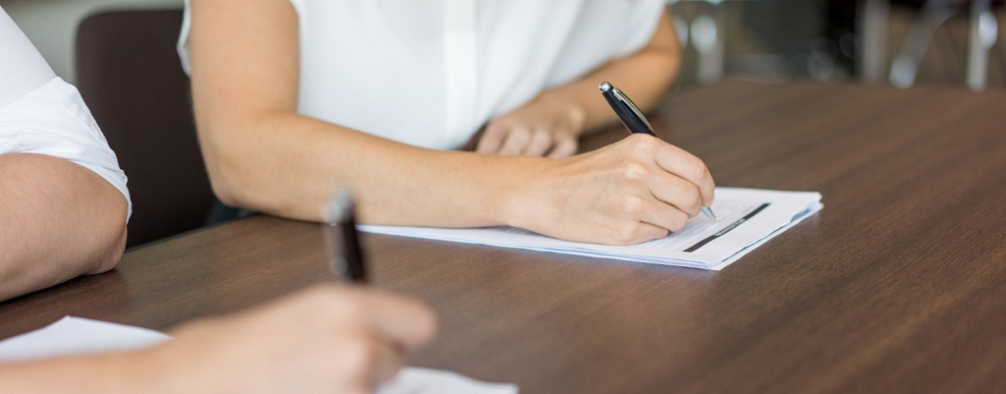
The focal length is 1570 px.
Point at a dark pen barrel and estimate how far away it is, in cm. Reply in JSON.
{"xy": [344, 238], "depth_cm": 71.9}
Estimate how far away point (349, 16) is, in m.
1.30
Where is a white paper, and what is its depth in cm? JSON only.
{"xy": [678, 248], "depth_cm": 104.5}
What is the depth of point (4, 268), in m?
0.97
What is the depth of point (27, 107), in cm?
103.3
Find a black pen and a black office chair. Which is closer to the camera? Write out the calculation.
Black pen: pixel (633, 119), depth ≈ 113.4 cm
Black office chair: pixel (144, 117), depth ≈ 139.5 cm
Comparison: 113.4 < 139.5
Answer: black pen
